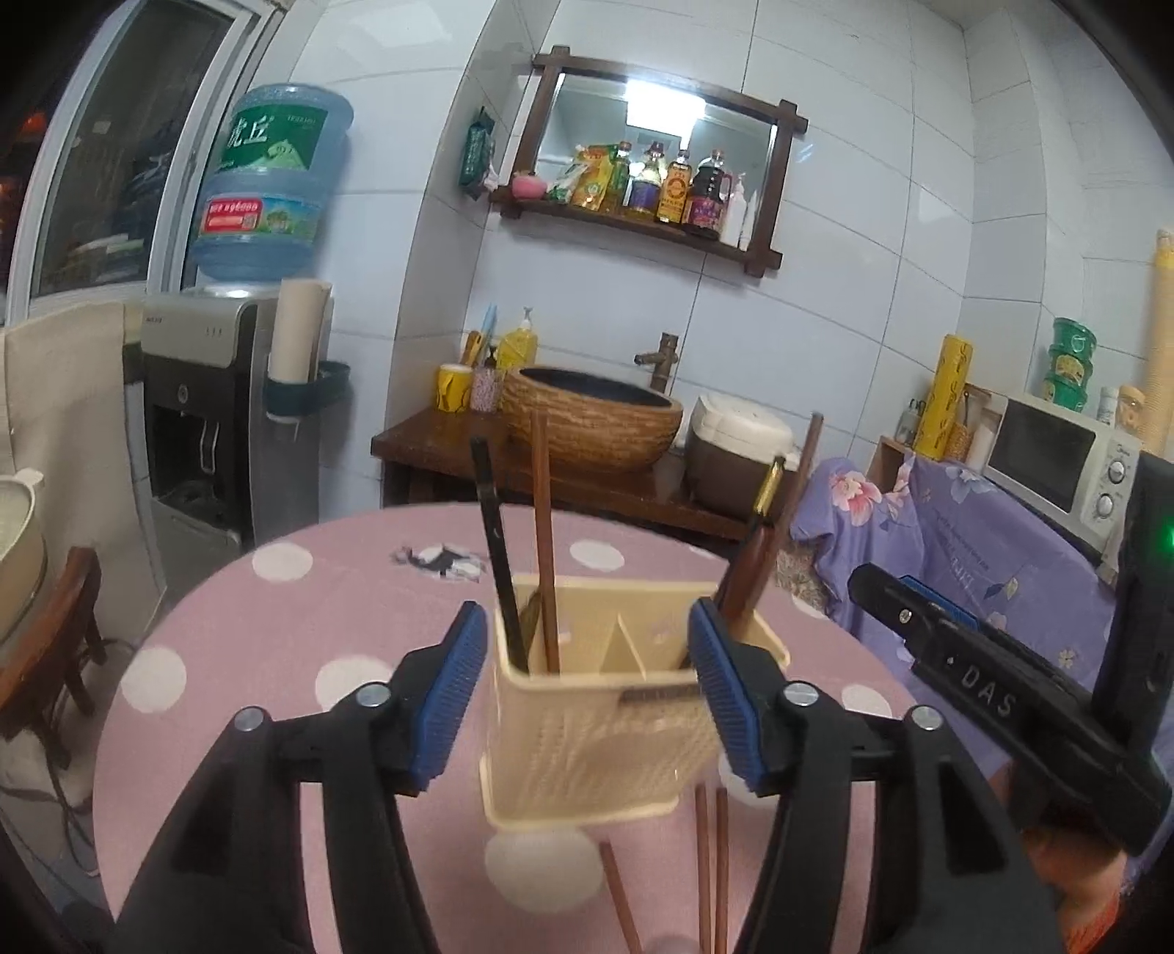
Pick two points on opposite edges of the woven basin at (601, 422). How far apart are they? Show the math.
True size ≈ 34.5 cm
Edges: (501, 399), (671, 440)
Apparent size = √((671 − 501)² + (440 − 399)²) = 175 px
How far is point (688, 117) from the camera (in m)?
0.892
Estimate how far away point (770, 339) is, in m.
1.115
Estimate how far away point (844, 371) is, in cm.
112.7
